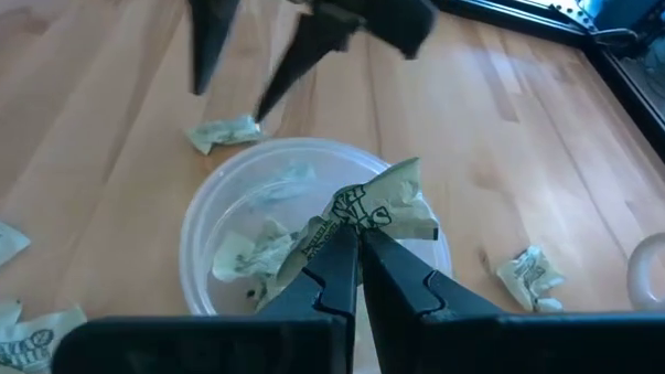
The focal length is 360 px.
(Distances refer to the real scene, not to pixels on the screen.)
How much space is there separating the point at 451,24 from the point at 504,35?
0.276 ft

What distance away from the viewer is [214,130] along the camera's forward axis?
0.262 metres

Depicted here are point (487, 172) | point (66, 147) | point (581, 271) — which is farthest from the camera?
point (487, 172)

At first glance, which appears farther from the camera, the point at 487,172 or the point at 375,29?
the point at 487,172

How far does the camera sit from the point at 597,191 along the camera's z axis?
34.3 centimetres

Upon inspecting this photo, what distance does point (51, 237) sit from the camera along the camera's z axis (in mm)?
195

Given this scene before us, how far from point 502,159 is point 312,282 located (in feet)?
1.029

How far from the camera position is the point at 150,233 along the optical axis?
21.0 cm

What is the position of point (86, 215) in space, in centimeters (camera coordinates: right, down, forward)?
(-14.2, 1.7, 20.6)

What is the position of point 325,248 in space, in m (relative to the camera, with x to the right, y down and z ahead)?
(-0.002, 0.015, 0.088)

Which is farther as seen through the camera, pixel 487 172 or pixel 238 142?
pixel 487 172

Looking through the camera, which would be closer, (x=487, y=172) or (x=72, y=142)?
(x=72, y=142)

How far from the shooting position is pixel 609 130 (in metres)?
0.416

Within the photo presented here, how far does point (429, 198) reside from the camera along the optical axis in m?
0.283

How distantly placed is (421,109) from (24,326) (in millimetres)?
322

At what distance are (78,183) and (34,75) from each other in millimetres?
104

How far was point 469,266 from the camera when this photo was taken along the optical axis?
255mm

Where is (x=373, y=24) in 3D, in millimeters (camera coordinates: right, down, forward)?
(22, -86, 190)

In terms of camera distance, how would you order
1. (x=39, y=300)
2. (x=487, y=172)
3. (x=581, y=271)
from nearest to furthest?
(x=39, y=300) < (x=581, y=271) < (x=487, y=172)

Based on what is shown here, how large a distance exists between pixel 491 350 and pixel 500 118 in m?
0.378

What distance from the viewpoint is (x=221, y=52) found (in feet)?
0.777

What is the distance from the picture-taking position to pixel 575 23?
20.90 inches

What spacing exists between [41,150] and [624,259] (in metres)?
0.441
